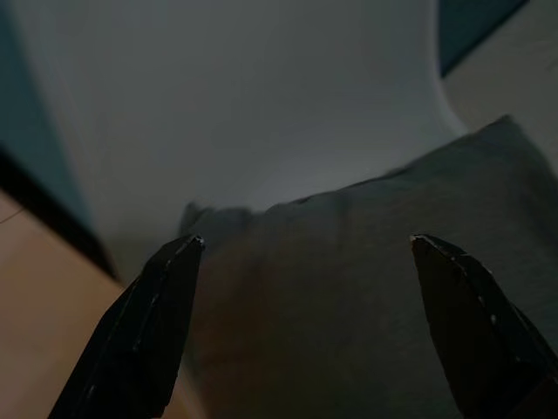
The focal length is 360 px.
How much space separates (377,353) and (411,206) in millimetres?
124

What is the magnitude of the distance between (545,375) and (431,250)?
0.041 metres

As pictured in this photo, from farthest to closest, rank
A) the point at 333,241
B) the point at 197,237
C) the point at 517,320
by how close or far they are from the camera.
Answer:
the point at 333,241
the point at 197,237
the point at 517,320

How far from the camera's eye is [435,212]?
0.935ft

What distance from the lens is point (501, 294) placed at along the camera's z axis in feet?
0.250

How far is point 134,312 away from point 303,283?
0.180 meters

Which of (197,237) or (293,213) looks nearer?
(197,237)

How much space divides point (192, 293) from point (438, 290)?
0.071m

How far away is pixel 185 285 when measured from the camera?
0.095 metres

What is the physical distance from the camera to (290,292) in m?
0.241

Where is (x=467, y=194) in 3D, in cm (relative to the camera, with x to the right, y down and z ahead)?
(15.5, -1.3, 29.4)

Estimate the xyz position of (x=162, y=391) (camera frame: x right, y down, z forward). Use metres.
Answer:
(-0.026, 0.040, 0.078)

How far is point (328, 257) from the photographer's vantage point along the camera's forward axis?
25.4 cm

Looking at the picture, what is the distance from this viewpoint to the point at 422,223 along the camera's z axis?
0.278 meters

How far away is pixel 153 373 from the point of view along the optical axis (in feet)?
0.238

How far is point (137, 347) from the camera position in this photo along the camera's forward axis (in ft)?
0.218

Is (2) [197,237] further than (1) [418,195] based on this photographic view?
No

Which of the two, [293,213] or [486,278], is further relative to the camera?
[293,213]

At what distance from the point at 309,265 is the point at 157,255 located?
6.58 inches

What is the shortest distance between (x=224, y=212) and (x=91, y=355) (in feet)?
0.791

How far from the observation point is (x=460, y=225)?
0.278m

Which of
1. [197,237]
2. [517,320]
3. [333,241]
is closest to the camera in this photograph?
[517,320]

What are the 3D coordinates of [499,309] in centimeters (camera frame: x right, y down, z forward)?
(4.6, 2.1, 7.4)
